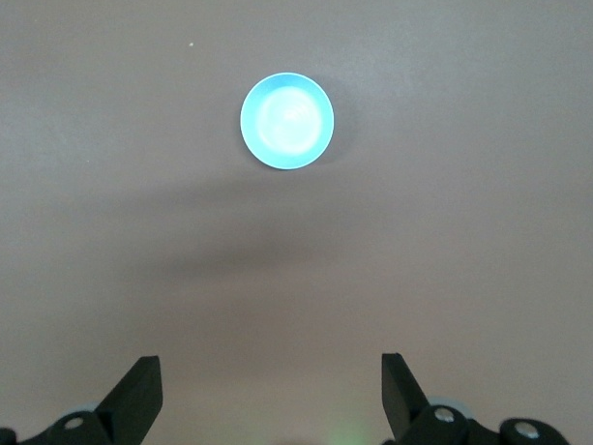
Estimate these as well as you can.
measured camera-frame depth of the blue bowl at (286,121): 51 cm
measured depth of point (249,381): 63 cm
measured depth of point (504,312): 58 cm
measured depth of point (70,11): 50 cm
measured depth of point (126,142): 54 cm
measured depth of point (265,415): 64 cm
